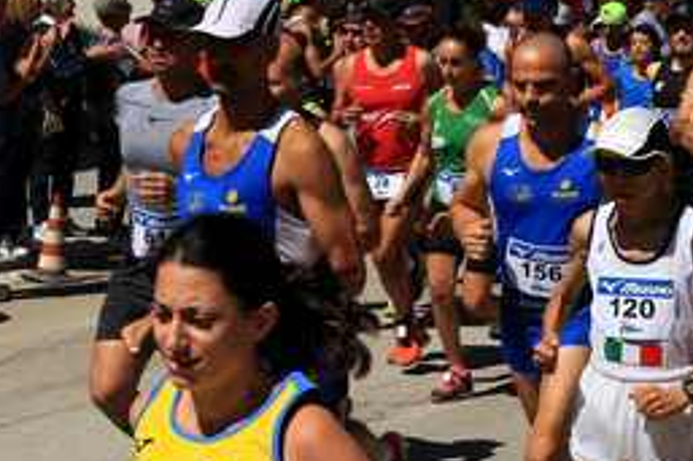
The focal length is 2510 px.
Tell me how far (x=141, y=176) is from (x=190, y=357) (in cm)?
404

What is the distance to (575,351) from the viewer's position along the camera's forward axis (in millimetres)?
7360

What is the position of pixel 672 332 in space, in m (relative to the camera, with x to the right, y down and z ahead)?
(0.92, 0.29, 7.05)

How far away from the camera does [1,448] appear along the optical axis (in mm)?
10737

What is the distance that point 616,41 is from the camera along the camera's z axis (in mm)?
19248

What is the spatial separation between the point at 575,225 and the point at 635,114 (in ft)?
1.71

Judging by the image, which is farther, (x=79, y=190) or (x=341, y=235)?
(x=79, y=190)

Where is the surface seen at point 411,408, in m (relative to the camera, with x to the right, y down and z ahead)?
(0.31, 0.84, 11.91)

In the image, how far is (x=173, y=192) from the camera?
8050mm

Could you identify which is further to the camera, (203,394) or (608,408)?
(608,408)

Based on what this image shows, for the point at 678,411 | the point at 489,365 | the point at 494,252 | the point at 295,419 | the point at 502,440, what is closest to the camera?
the point at 295,419

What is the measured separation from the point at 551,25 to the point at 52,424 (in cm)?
521

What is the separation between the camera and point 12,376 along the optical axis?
41.1 feet

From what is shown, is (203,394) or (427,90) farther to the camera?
(427,90)

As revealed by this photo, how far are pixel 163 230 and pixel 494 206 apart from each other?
46.9 inches

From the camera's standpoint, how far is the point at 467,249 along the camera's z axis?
876cm

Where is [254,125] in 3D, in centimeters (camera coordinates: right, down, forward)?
(-26, -30, 722)

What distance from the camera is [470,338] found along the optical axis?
14206 millimetres

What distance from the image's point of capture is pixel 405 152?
43.7 feet

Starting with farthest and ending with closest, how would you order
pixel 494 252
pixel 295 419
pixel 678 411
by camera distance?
pixel 494 252 → pixel 678 411 → pixel 295 419

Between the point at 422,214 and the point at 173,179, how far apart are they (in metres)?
5.39

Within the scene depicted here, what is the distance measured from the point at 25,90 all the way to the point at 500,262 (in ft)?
25.8

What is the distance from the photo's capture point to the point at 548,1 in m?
14.7
